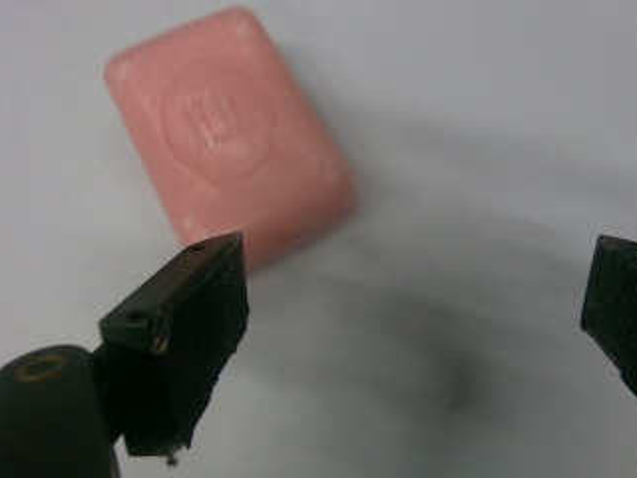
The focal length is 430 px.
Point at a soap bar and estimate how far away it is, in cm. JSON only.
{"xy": [247, 170], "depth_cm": 12.1}
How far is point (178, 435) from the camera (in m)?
0.065
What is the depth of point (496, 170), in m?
0.157
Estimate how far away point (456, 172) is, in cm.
15.6
